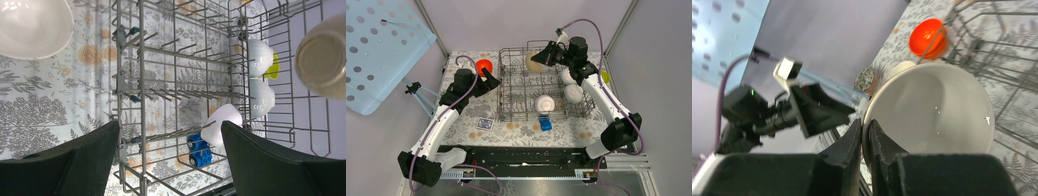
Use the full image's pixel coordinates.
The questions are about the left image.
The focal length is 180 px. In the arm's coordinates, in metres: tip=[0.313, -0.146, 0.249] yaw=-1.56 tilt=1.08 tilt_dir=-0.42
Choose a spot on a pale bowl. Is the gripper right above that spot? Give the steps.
Pale bowl: at (32, 24)
Spot straight below the gripper: (96, 114)
Error right in the picture ≈ -0.100 m
Error up in the picture ≈ 0.144 m
Picture right, in the arm's axes = (cos(yaw), sin(yaw)) = (cos(-1.56), sin(-1.56)) = (0.011, -1.000)
Picture up, in the arm's axes = (-sin(yaw), cos(yaw)) = (1.000, 0.011)
Move = error right × picture right + error up × picture up = -0.100 × (0.011, -1.000) + 0.144 × (1.000, 0.011) = (0.143, 0.102) m
Target = tip + move = (0.313, -0.146) + (0.143, 0.102) = (0.456, -0.044) m
Length of the move = √(0.143² + 0.102²) = 0.176 m
Lined up (within 0.02 m)? 0.176 ≥ 0.02, so no
